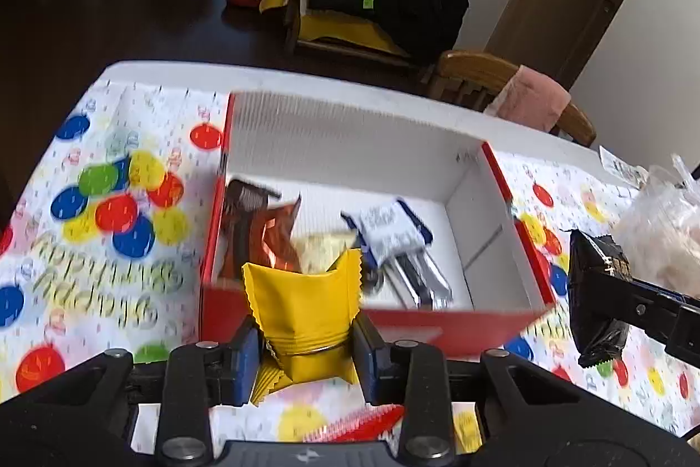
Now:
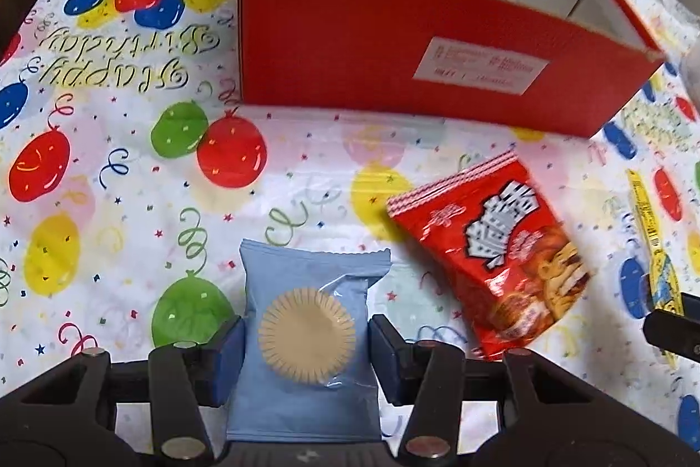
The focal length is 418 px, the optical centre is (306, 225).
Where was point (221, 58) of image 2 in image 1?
[184, 299]
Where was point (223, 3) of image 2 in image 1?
[186, 235]
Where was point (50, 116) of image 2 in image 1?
[46, 330]
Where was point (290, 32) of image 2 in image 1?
[237, 322]
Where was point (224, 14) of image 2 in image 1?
[187, 249]
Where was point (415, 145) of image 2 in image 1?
[331, 386]
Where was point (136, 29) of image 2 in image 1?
[114, 254]
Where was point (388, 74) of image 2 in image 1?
hidden
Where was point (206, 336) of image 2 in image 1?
out of view
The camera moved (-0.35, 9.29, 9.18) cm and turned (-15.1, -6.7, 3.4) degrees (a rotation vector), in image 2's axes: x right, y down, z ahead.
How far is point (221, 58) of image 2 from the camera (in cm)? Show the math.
Match in image 1: (184, 299)
Lens distortion: too large to triangulate
Depth by eye ≈ 27.4 cm
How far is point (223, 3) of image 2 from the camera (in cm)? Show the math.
Match in image 1: (186, 235)
Lens distortion: too large to triangulate
Depth by eye ≈ 30.2 cm
